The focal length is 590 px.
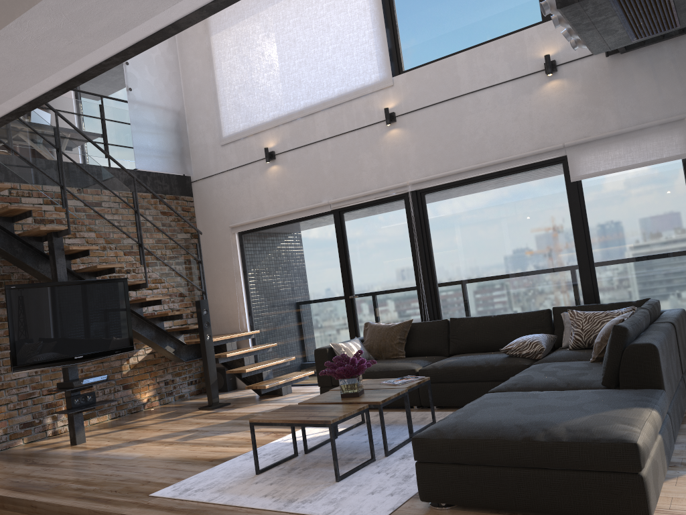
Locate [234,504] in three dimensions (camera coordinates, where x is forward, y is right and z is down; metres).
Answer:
(3.23, -0.59, 1.29)

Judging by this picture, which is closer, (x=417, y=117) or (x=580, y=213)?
(x=580, y=213)

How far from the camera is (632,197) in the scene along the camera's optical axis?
5240 mm

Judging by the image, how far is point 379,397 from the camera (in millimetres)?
3904

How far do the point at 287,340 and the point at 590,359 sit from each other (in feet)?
13.6

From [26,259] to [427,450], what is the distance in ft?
15.1

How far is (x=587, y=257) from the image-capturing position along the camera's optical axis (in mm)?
5431

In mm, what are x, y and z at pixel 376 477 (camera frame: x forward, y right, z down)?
(3358, 187, 1192)

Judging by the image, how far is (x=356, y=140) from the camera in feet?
22.0

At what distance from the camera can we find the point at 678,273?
16.6 ft

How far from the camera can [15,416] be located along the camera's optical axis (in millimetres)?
5874

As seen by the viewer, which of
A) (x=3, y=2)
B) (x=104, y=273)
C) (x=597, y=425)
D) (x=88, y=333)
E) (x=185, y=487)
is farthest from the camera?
(x=104, y=273)

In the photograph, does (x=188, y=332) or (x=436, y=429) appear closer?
(x=436, y=429)

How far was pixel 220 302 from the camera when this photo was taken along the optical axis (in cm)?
798

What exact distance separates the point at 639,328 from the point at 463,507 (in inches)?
61.6

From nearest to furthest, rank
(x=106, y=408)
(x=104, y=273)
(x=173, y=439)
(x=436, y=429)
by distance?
(x=436, y=429), (x=173, y=439), (x=104, y=273), (x=106, y=408)

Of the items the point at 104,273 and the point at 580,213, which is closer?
the point at 580,213

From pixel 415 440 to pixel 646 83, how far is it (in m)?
3.98

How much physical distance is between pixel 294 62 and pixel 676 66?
161 inches

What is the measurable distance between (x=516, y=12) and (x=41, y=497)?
569 cm

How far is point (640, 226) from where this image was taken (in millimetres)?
5214

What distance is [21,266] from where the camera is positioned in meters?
5.69

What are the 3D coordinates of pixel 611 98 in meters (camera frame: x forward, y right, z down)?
(5.22, 2.37, -1.47)
